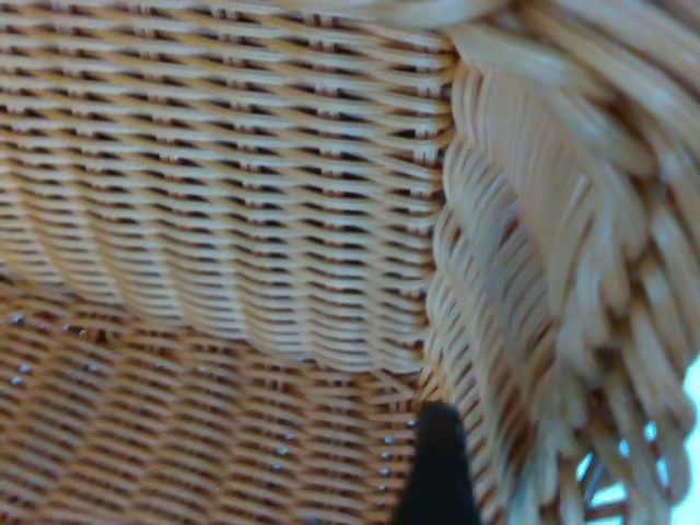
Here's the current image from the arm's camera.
**Question:** Work out which of the spot at pixel x=179, y=22 and the spot at pixel x=190, y=296 is closer to the camera. Answer in JSON.
**Answer:** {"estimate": "spot at pixel x=179, y=22"}

**Question:** Estimate how far from the lens the spot at pixel x=211, y=289 is. Measure in millimeters. Answer in JSON.
**Answer:** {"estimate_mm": 309}

**Question:** how far the spot at pixel x=211, y=289 from the spot at pixel x=190, y=296
Measure in millimeters. Answer in JSON.
**Answer:** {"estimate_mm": 13}

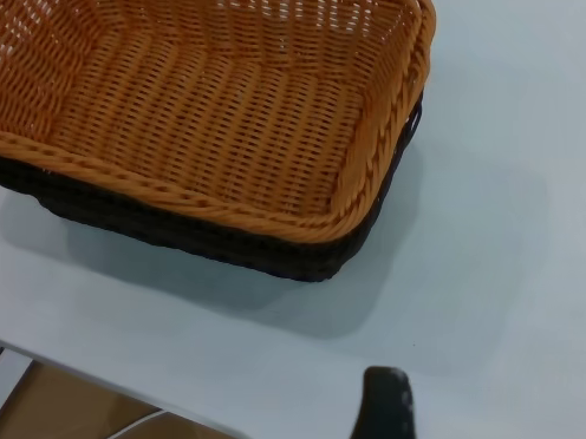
**Question:** Work out which of the black basket @ x=235, y=244 and the brown basket @ x=200, y=85 is closer to the camera. Answer in JSON.
**Answer:** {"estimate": "black basket"}

**Question:** Estimate how far from the lens the spot at pixel x=60, y=228 is. Measure in millimeters. Answer in JSON.
**Answer:** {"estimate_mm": 570}

**Question:** how far the brown basket @ x=200, y=85 from the black basket @ x=235, y=244
Measure in millimeters. Answer in JSON.
**Answer:** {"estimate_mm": 173}

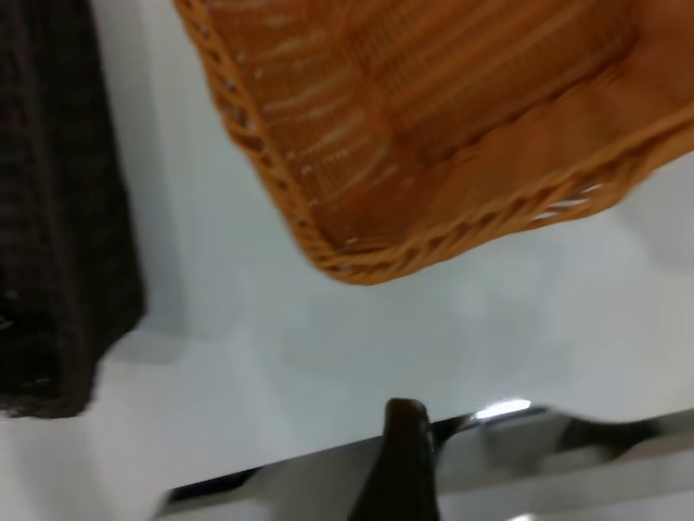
**Question:** Work out which of the spot at pixel x=217, y=363 and the brown basket @ x=434, y=119 is closer to the camera. Answer in JSON.
**Answer:** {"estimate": "brown basket @ x=434, y=119"}

**Question:** Estimate how far from the lens the spot at pixel x=235, y=444 is. Measure in millimeters. Answer in JSON.
**Answer:** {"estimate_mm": 488}

**Question:** how far the brown basket @ x=434, y=119 from the spot at pixel x=68, y=129
Measure in millimeters. Answer in JSON.
**Answer:** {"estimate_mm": 220}

